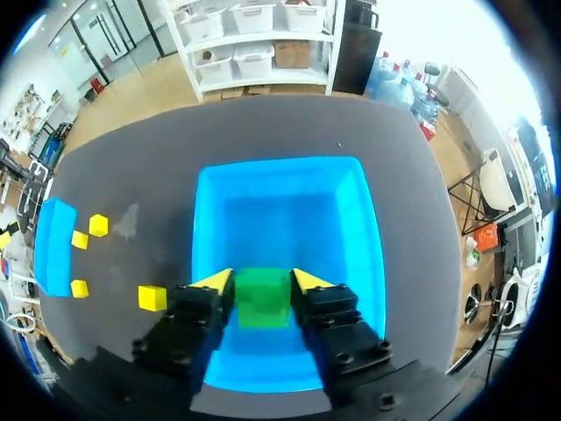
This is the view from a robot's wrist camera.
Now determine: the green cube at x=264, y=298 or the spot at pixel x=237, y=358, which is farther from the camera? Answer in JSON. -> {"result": "spot at pixel x=237, y=358"}
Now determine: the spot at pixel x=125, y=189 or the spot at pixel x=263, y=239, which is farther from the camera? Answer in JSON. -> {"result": "spot at pixel x=125, y=189"}
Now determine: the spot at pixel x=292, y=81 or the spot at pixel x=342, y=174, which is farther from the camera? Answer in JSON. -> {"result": "spot at pixel x=292, y=81"}
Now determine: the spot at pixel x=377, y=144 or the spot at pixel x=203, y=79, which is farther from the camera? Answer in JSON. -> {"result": "spot at pixel x=203, y=79"}
